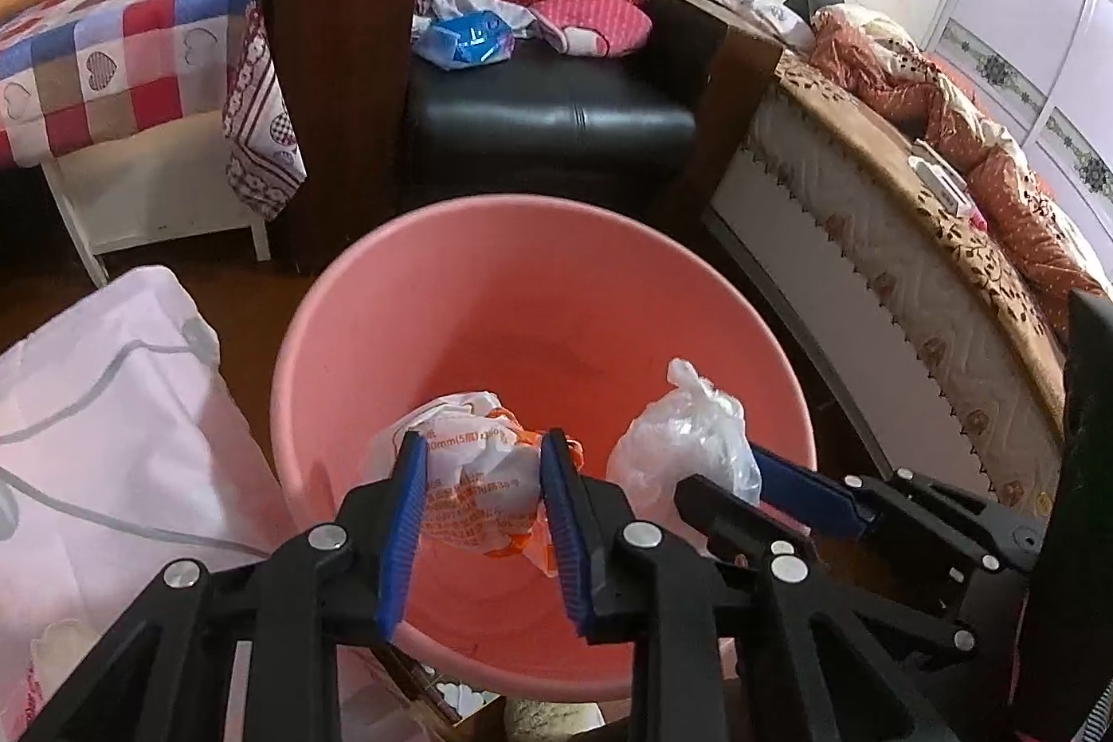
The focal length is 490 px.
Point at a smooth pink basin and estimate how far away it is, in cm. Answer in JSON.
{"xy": [554, 304], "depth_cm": 29.6}
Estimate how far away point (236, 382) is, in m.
0.72
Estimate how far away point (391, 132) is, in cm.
67.7
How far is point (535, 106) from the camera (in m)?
0.71
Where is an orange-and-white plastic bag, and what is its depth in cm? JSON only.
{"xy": [483, 463], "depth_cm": 12.4}
